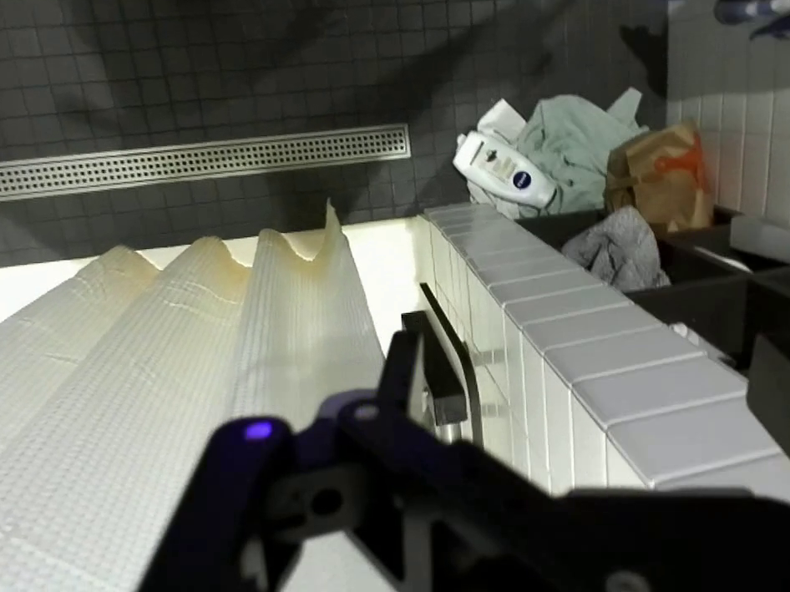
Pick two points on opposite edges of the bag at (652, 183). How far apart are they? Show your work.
Actual size ≈ 23.0 cm
Edge pixels: (604, 194), (703, 172)
Apparent size = √((703 − 604)² + (194 − 172)²) = 101 px
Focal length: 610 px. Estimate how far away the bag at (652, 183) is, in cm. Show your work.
Distance = focal length × actual size ÷ apparent size = 610 × 23.0 ÷ 101 = 138.9 cm
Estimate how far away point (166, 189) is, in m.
1.47
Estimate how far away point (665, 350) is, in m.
0.63
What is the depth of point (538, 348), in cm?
65.7
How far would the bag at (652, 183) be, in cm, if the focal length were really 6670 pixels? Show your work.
Distance = focal length × actual size ÷ apparent size = 6670 × 23.0 ÷ 101 = 1518.9 cm
